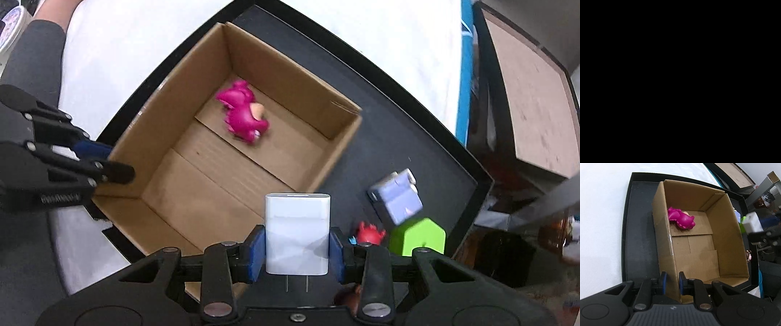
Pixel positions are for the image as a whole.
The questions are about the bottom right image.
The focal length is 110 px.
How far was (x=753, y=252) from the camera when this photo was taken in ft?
1.163

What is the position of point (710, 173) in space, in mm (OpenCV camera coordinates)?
(144, -325, 418)

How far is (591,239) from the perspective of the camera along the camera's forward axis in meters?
0.193

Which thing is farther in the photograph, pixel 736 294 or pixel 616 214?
pixel 616 214

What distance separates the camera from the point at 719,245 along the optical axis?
26.6 centimetres

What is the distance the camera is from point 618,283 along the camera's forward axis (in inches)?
7.63

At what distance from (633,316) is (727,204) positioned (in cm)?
26.3

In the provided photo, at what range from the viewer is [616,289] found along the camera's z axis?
0.074 meters

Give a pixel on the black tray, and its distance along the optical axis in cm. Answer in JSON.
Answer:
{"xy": [638, 231], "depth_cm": 23.8}

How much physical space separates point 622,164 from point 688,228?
1.106 feet

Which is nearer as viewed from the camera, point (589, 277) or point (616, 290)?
point (616, 290)

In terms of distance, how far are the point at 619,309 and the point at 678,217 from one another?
0.207 metres

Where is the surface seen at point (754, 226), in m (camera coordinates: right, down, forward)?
(0.125, -0.032, 0.156)

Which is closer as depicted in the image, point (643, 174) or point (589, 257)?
point (589, 257)

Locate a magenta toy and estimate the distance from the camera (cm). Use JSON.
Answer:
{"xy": [681, 220], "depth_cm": 22.8}

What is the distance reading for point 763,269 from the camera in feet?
1.283

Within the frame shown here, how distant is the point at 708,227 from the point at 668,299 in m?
0.202

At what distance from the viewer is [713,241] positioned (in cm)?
28.1

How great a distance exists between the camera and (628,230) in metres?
0.230
